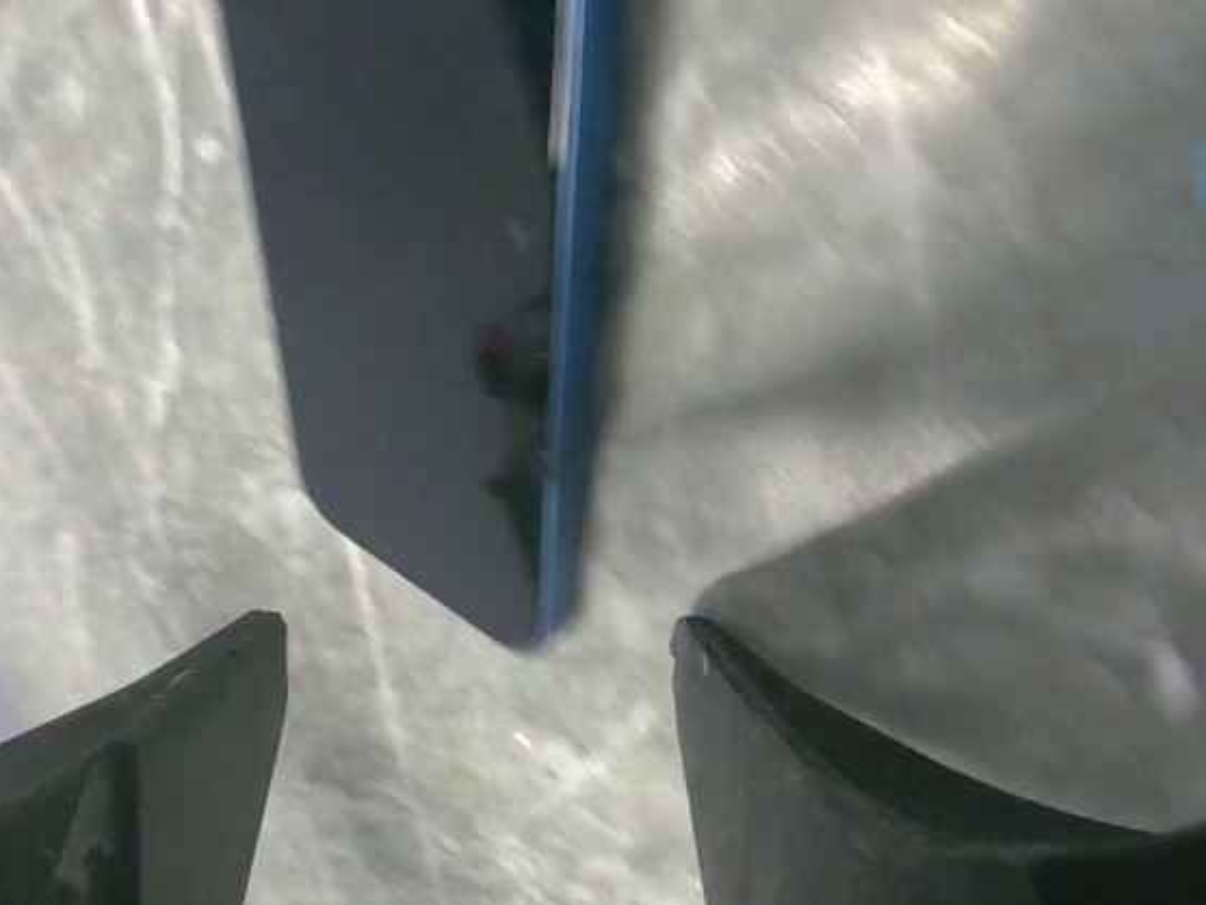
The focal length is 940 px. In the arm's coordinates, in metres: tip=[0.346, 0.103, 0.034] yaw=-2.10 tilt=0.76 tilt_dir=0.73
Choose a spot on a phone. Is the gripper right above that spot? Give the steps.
Phone: pixel (429, 109)
Where the gripper would land: (547, 580)
Gap right in the image ≈ -0.021 m
Gap up in the image ≈ 0.072 m
Image right, in the arm's axes = (cos(yaw), sin(yaw)) = (cos(-2.10), sin(-2.10)) = (-0.505, -0.863)
Image up, in the arm's axes = (-sin(yaw), cos(yaw)) = (0.863, -0.505)
Move = gap right × image right + gap up × image up = -0.021 × (-0.505, -0.863) + 0.072 × (0.863, -0.505) = (0.073, -0.018) m
Goal = tip + move = (0.346, 0.103) + (0.073, -0.018) = (0.419, 0.085) m
Length of the move = √(0.073² + (-0.018)²) = 0.075 m
Lined up (within 0.02 m)? 0.075 ≥ 0.02, so no
